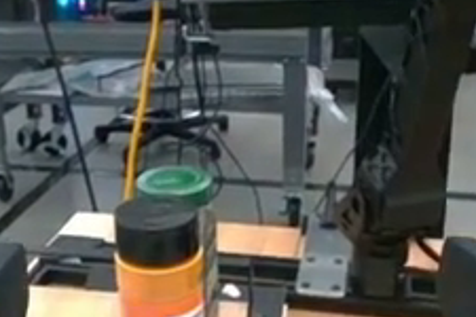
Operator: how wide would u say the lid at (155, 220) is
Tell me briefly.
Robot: Width-wise, the lid at (155, 220) comes in at 4.3 centimetres.
